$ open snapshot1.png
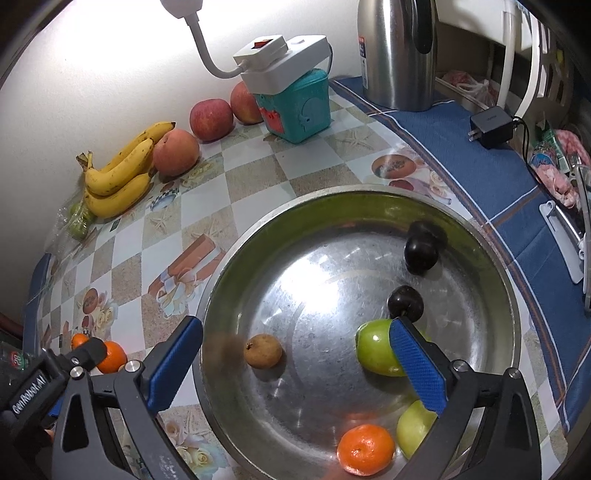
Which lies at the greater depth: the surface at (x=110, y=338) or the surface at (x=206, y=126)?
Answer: The surface at (x=206, y=126), it's more distant.
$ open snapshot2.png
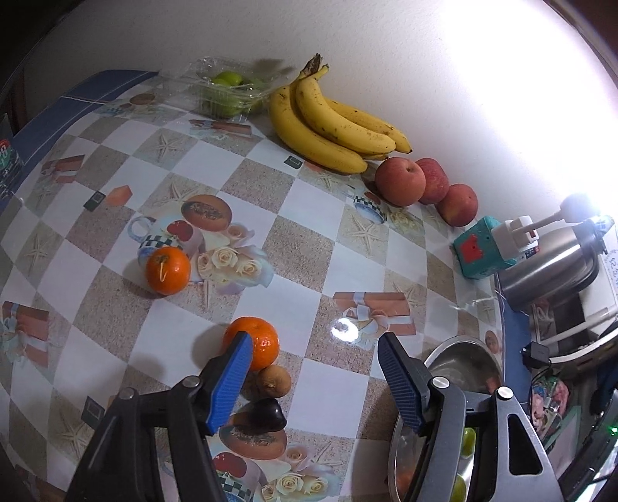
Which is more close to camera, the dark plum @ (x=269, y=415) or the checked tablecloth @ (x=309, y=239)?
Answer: The dark plum is nearer the lens.
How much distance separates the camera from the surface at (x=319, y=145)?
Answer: Roughly 272 mm.
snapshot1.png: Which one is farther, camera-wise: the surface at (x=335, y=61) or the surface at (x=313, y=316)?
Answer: Probably the surface at (x=335, y=61).
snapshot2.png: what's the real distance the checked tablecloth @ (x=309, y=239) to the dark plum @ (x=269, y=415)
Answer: Straight line: 165 mm.
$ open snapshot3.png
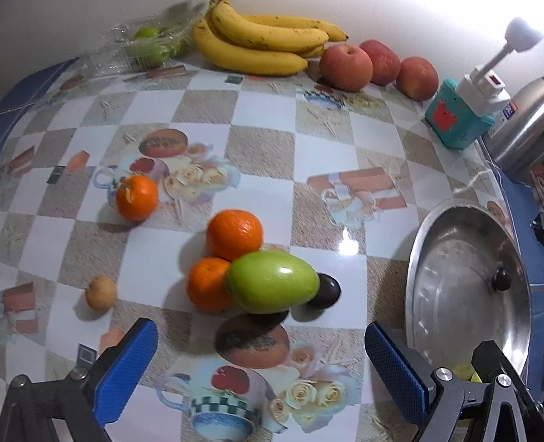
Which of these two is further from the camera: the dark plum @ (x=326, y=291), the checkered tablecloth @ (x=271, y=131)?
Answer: Probably the checkered tablecloth.
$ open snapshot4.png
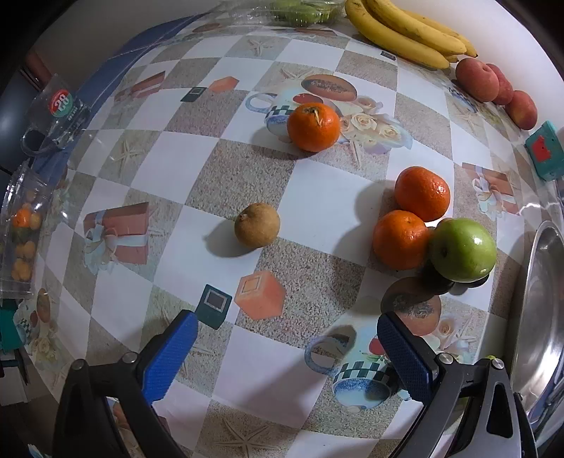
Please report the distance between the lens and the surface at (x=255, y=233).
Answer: Depth: 115 mm.
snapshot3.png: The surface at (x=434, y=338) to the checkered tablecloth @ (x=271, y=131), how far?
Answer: 256 mm or so.
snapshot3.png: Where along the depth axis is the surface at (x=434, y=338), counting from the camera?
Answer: Depth: 173 mm.
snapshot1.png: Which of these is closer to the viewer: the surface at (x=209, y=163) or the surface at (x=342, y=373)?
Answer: The surface at (x=342, y=373) is closer to the camera.
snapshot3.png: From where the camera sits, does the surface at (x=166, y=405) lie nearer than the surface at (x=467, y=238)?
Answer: yes
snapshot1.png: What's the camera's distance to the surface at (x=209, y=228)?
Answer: It's about 227 mm away.
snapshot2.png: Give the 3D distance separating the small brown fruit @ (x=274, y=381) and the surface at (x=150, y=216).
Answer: Roughly 184 mm in a straight line.
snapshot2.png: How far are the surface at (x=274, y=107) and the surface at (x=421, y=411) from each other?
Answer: Close to 343 mm.
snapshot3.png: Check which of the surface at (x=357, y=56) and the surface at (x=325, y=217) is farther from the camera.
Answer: I'd go with the surface at (x=357, y=56).
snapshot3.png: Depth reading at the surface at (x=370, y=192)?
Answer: Somewhere near 229 mm.
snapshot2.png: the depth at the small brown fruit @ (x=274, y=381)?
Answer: About 151 mm.
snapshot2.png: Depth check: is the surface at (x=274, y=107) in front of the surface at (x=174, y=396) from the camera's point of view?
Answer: no
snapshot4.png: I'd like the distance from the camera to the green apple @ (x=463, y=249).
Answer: It's about 79 mm away.
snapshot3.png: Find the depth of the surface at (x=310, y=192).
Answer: It's roughly 220 mm from the lens.
